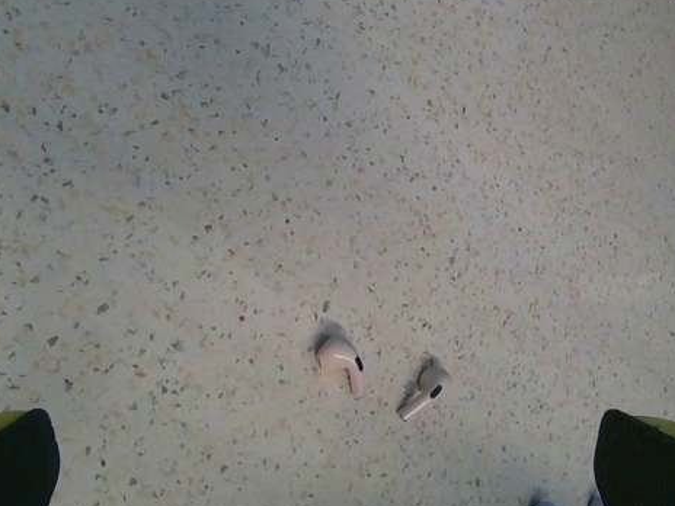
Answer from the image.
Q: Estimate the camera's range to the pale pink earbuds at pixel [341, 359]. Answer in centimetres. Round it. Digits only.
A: 24
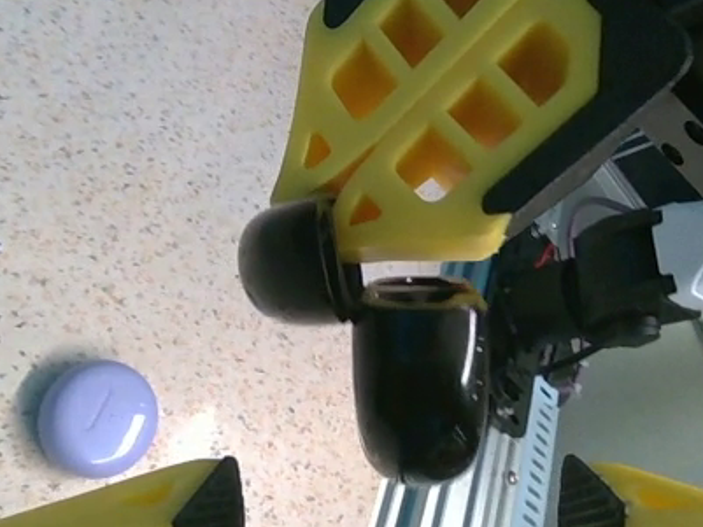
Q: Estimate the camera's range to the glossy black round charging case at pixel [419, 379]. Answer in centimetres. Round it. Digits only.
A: 10
